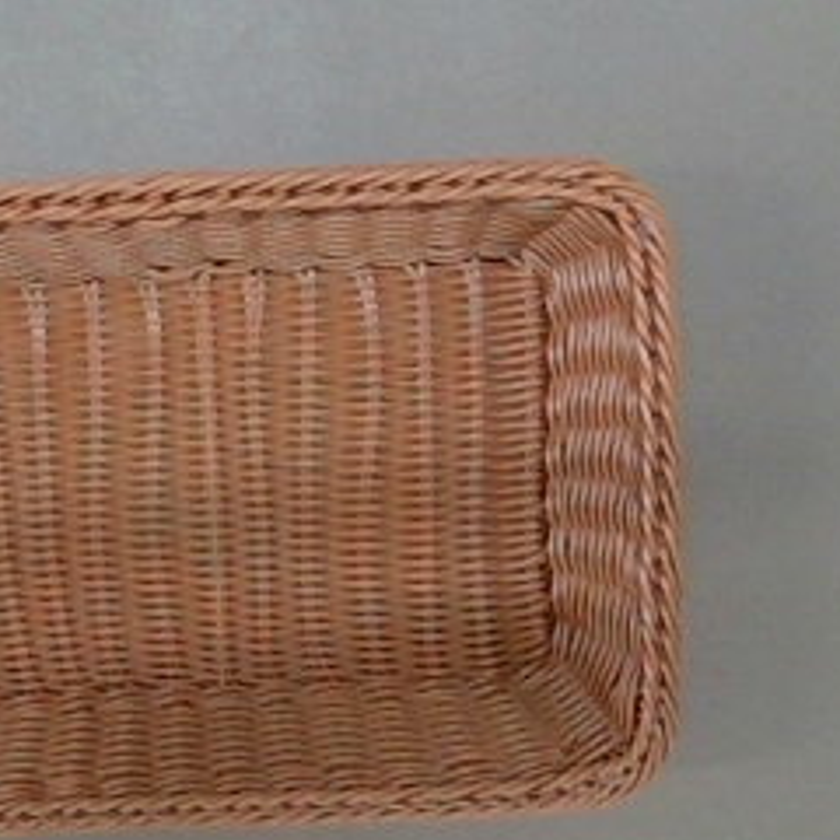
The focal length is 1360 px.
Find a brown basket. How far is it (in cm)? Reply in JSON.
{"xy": [183, 495], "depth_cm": 55.2}
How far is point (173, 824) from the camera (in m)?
0.50
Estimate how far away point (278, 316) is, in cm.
54.2
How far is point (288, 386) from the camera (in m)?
0.55
